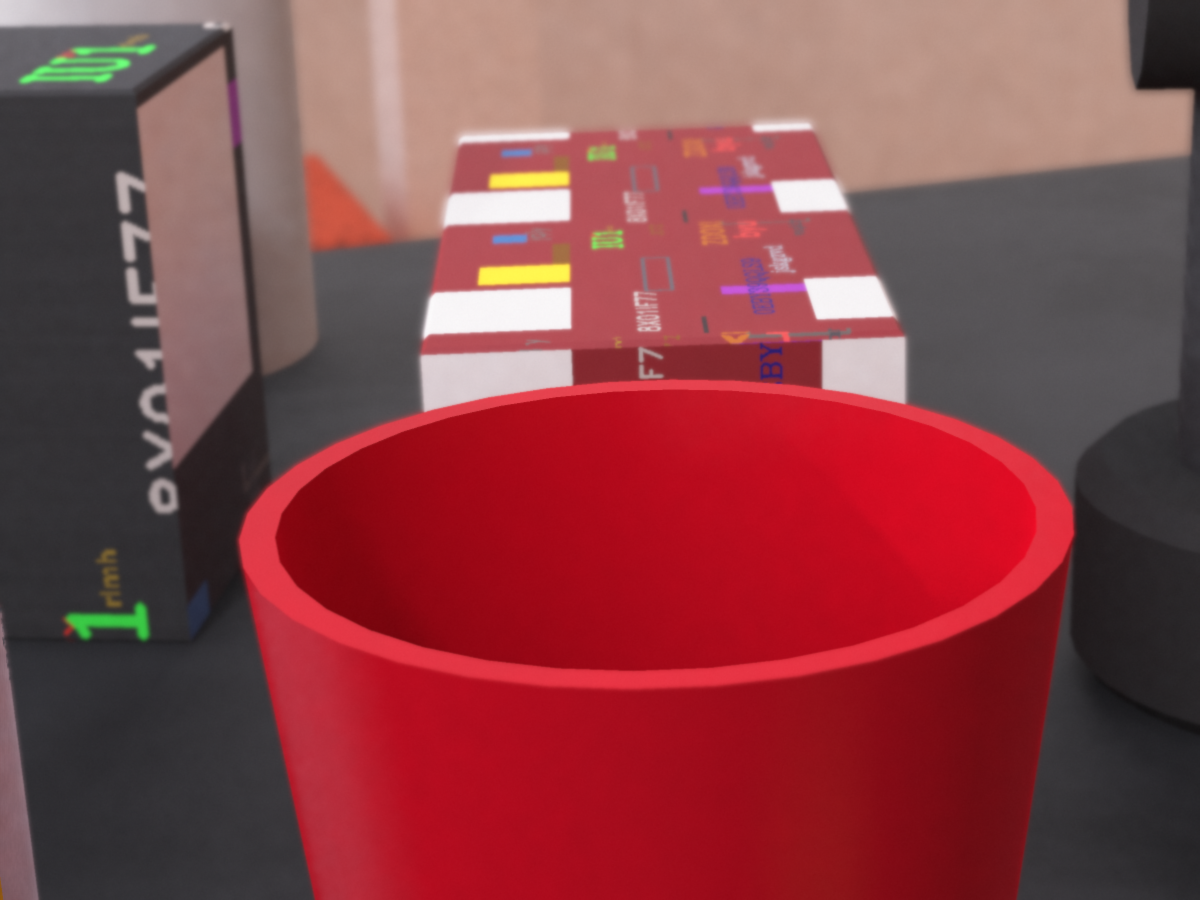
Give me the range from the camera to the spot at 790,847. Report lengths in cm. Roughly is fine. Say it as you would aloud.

eighteen centimetres

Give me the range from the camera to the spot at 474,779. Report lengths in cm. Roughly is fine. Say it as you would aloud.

eighteen centimetres

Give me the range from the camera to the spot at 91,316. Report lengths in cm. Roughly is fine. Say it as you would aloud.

thirty-nine centimetres

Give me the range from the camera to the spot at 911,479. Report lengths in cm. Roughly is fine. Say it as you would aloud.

twenty-three centimetres

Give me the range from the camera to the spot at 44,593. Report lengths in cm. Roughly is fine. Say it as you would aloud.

forty-one centimetres

